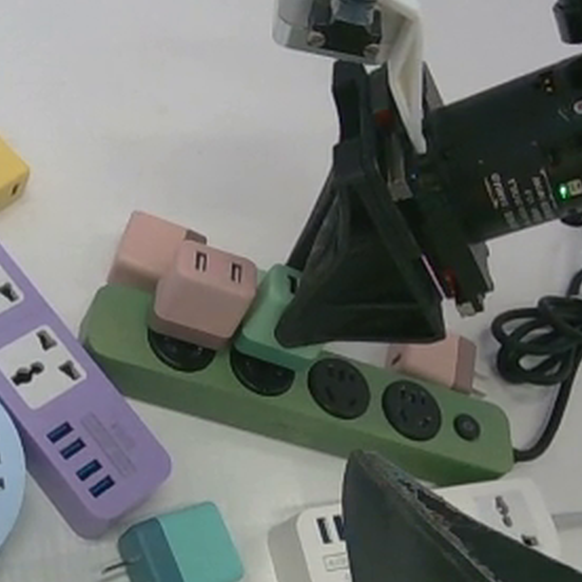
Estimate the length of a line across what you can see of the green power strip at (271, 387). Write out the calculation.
Physical span ≈ 24.9 cm
Endpoints: (83, 327), (511, 464)
Span in the image = √((511 - 83)² + (464 - 327)²) = 449 px
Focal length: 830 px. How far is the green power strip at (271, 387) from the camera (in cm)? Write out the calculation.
Distance = focal length × physical span / span in the image = 830 × 24.9 / 449 = 46.0 cm
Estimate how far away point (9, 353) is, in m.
0.39
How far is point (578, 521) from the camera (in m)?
0.49
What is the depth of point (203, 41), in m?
0.57
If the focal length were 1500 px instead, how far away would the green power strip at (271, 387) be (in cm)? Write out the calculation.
Distance = focal length × physical span / span in the image = 1500 × 24.9 / 449 = 83.2 cm
